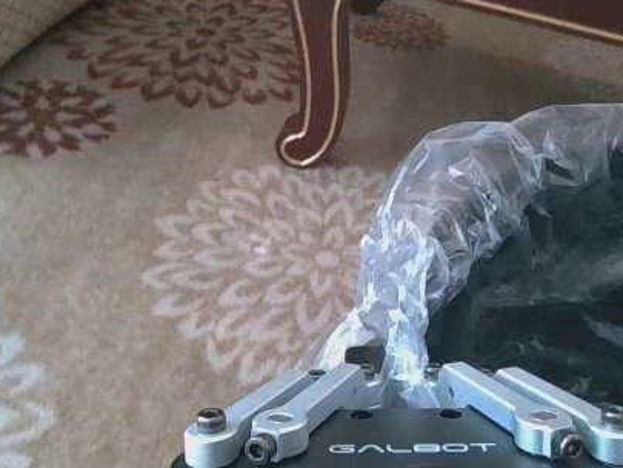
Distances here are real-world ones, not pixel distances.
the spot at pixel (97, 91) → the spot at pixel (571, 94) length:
99 centimeters
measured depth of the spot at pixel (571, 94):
132 centimeters
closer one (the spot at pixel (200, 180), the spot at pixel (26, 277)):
the spot at pixel (26, 277)
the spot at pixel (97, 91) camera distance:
103 centimeters
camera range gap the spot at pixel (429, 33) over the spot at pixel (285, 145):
51 centimeters
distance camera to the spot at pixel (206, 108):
105 centimeters
